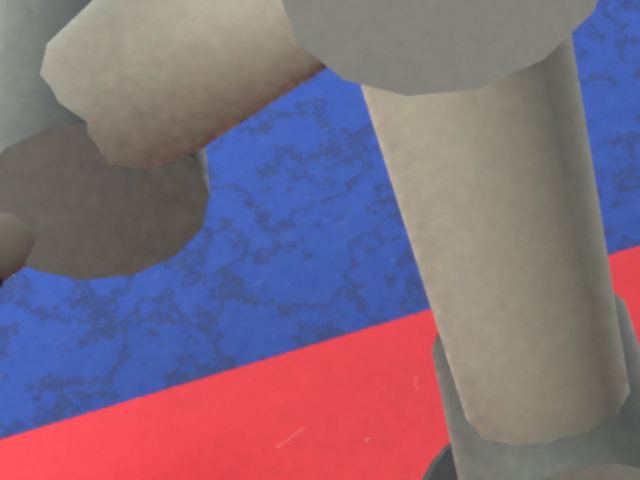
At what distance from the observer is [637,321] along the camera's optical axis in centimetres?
86.7

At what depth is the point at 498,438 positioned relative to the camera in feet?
2.122

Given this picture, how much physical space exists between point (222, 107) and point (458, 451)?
0.211 metres

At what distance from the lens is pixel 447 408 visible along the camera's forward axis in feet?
2.283

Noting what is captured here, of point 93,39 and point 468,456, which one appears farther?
point 468,456

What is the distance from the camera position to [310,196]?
2.119 metres

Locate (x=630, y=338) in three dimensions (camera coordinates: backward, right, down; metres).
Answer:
(-0.692, 0.139, 0.044)

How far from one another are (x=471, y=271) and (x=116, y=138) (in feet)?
0.484

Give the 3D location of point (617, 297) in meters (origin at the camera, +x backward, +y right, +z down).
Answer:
(-0.708, 0.136, 0.026)

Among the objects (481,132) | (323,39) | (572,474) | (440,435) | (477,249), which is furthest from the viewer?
(440,435)

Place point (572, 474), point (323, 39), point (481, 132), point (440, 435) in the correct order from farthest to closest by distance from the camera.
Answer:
1. point (440, 435)
2. point (572, 474)
3. point (481, 132)
4. point (323, 39)

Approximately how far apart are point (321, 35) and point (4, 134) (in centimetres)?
21.2

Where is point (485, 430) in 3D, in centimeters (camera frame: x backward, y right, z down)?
(-64.9, 7.0, 8.0)

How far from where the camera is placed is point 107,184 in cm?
62.2

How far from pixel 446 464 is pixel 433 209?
10.49 inches

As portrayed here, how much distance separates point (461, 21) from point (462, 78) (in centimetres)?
2.2

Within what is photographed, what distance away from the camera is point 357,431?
0.826 meters

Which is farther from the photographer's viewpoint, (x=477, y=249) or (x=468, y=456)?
(x=468, y=456)

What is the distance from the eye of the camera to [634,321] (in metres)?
0.867

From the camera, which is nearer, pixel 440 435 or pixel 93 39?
pixel 93 39

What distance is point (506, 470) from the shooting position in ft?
2.097

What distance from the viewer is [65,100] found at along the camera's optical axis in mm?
599
